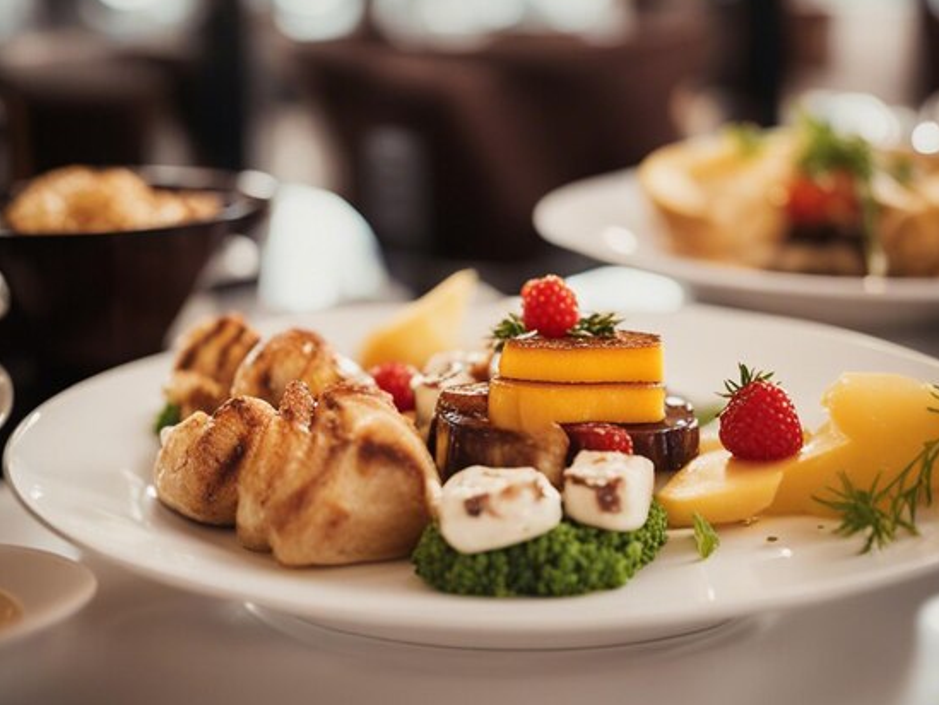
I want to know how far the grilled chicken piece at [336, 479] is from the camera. around 54.3cm
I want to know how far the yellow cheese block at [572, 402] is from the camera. around 59.0cm
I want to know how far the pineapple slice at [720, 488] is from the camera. around 57.3cm
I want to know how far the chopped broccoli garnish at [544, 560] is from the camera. around 52.1cm
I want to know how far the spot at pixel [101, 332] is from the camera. around 76.4cm
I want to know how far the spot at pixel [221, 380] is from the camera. around 66.0cm
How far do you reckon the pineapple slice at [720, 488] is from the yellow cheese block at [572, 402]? around 5.0cm
